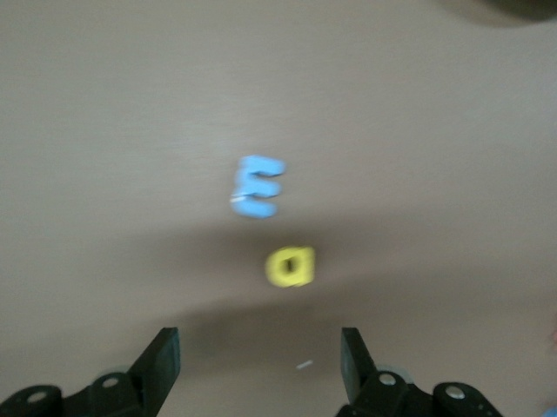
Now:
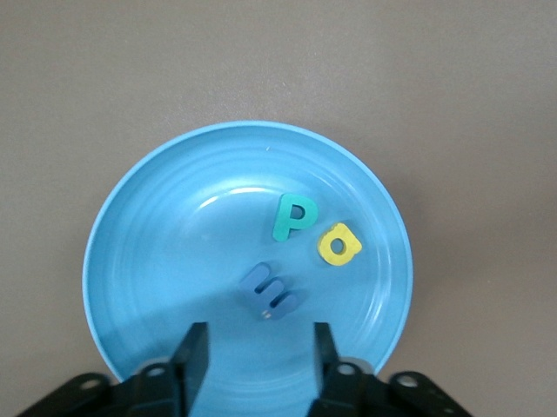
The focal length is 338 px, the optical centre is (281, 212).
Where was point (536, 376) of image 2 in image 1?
out of view
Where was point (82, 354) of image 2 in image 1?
out of view
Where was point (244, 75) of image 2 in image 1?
out of view
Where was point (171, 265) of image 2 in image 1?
out of view
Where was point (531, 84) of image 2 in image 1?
[86, 225]
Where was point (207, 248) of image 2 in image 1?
out of view
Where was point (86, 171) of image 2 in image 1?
out of view
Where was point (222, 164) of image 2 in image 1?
out of view
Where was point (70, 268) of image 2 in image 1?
out of view
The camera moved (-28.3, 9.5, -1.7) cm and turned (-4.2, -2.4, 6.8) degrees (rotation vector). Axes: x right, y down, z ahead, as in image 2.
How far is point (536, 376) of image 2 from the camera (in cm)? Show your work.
Same point in image 1: out of view, so can't triangulate
Depth by eye ≈ 26.0 cm
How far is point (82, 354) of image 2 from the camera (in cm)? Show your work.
Same point in image 1: out of view, so can't triangulate
Depth by eye ≈ 22.4 cm
